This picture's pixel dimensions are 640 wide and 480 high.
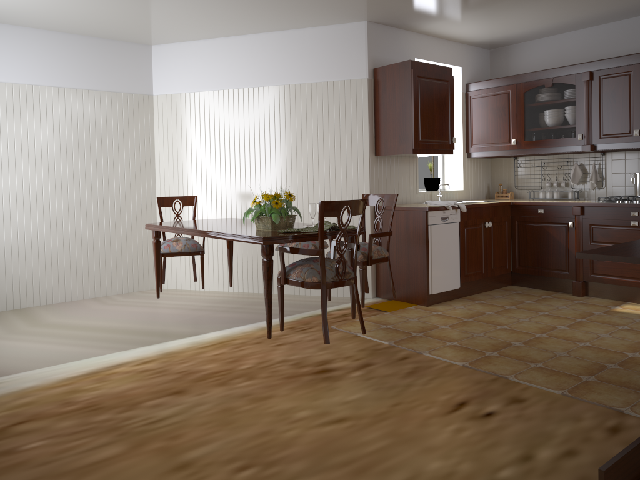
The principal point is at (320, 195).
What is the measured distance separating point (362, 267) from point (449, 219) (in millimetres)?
1329

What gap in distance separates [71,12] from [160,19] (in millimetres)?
689

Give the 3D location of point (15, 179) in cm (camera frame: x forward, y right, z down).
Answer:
(477, -263, -14)

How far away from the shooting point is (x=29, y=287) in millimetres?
4845

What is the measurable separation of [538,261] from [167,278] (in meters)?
3.59

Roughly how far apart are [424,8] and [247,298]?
2942mm

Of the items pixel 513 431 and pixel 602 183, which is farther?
pixel 602 183

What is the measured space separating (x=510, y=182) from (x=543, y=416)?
12.5ft

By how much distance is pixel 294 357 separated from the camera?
331 centimetres

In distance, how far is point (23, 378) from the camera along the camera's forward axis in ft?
9.96

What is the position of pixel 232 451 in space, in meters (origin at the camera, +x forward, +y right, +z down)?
(2.16, -0.34, 1.00)

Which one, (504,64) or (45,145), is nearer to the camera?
(45,145)

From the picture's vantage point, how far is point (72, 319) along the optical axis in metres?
4.38

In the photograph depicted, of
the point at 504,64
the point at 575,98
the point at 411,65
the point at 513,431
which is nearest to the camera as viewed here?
the point at 513,431

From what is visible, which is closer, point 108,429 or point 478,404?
point 108,429

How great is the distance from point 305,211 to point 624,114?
2.82 meters

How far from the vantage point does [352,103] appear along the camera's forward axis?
193 inches

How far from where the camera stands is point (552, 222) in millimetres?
4967

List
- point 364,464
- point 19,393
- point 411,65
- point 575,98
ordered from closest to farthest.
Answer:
point 364,464 < point 19,393 < point 411,65 < point 575,98

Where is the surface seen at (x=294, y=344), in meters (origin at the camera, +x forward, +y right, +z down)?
(3.57, -0.16, 0.96)

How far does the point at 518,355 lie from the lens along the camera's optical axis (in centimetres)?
323

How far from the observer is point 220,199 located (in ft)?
17.6

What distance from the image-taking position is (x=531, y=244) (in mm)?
5127
